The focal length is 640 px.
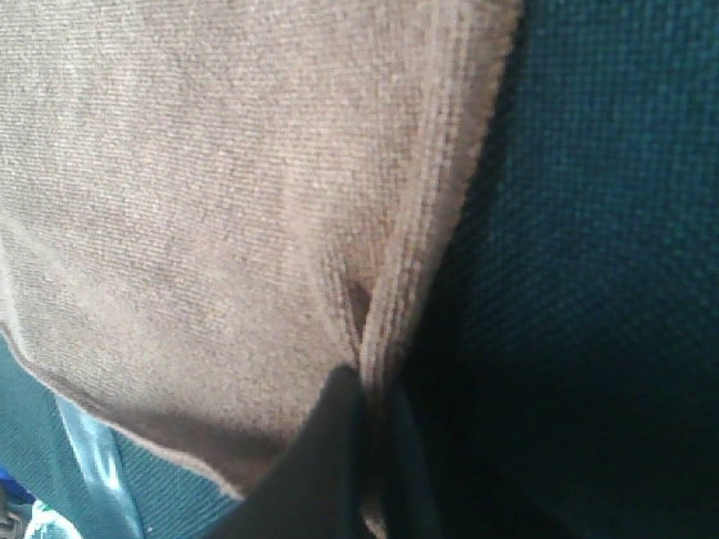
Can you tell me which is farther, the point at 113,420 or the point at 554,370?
the point at 113,420

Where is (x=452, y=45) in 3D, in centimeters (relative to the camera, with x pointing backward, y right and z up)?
(-9.0, 1.3, 3.2)

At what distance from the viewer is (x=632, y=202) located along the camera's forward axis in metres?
0.08

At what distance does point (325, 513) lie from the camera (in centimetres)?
7.3

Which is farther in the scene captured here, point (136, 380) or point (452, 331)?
point (136, 380)

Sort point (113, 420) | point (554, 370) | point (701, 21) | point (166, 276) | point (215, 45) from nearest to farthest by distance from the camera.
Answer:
point (701, 21), point (554, 370), point (215, 45), point (166, 276), point (113, 420)

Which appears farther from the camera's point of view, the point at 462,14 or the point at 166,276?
the point at 166,276

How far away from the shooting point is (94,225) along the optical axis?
16.5 centimetres

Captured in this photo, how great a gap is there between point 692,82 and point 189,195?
101 millimetres

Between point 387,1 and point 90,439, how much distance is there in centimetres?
17.5

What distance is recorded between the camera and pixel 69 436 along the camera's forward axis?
8.82 inches

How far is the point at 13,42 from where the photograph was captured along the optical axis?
0.17m

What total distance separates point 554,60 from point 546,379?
46 millimetres

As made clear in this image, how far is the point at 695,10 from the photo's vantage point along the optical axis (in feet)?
0.24

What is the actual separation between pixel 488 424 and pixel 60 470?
194 millimetres

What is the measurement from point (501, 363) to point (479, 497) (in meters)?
0.03

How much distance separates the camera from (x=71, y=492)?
0.24 meters

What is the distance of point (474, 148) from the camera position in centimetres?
9.5

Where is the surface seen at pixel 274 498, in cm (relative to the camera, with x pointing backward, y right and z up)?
(-7.7, -1.0, -2.7)

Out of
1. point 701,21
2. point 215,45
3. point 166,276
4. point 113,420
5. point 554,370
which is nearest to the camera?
point 701,21

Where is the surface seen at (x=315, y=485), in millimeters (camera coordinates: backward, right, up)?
(-79, -5, -26)

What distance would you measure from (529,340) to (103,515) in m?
0.18

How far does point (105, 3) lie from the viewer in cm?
14.2
